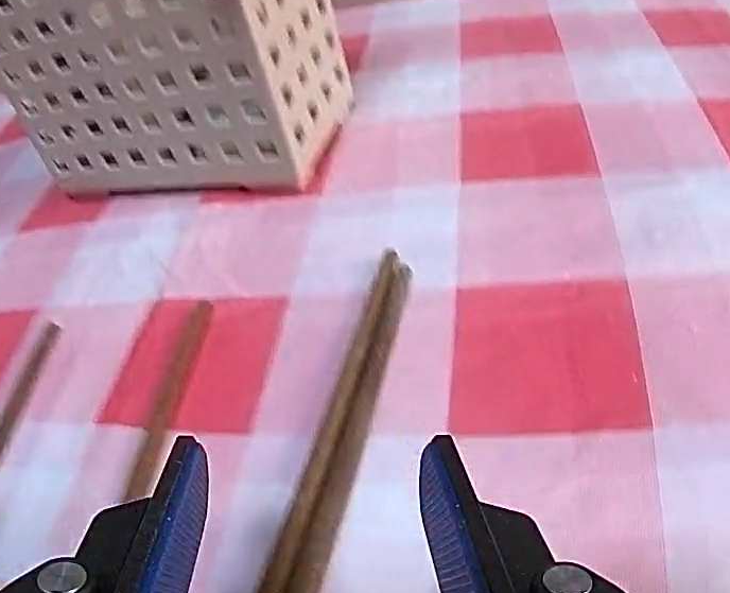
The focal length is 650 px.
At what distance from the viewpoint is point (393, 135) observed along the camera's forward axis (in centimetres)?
28.9

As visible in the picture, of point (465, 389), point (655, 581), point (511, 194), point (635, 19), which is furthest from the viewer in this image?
point (635, 19)

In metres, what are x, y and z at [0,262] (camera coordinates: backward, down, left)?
(-0.289, -0.017, 0.180)

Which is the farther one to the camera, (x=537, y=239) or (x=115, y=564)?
(x=537, y=239)

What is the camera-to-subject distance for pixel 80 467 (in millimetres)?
188

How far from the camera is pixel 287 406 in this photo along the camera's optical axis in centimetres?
19.1

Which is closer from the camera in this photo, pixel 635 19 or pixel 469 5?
pixel 635 19

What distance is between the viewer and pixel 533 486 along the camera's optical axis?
0.513 ft

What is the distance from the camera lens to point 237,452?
18.2 centimetres

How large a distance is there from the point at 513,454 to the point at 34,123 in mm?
260

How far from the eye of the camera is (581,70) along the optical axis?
0.301 m

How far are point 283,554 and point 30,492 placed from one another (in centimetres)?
9.2

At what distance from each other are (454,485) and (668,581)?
0.069 metres

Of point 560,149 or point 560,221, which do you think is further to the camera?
point 560,149

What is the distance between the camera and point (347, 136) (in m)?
0.296

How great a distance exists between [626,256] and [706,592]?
114mm

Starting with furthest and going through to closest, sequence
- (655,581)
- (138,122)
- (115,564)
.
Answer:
(138,122) → (655,581) → (115,564)

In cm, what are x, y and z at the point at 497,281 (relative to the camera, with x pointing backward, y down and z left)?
(-21.0, -0.5, -4.3)

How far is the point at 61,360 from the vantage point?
0.227 metres

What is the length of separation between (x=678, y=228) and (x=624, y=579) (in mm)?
126

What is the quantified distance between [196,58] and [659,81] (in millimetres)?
213

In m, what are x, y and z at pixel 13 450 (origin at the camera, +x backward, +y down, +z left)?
(-0.198, 0.053, 0.120)

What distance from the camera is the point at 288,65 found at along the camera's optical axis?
0.804 feet
